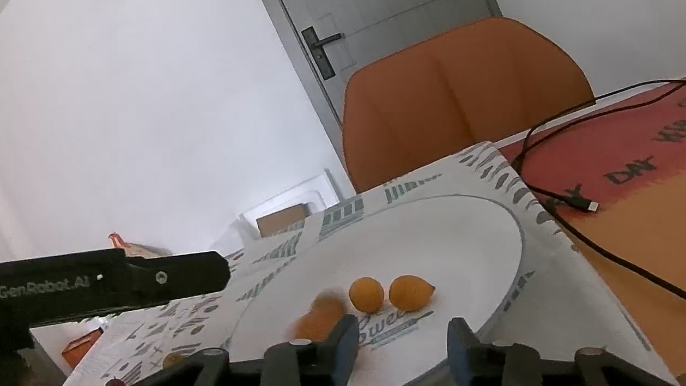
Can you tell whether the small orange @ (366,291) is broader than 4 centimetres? no
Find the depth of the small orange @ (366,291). approx. 26.7 centimetres
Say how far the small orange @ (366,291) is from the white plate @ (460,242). approx. 7.2 centimetres
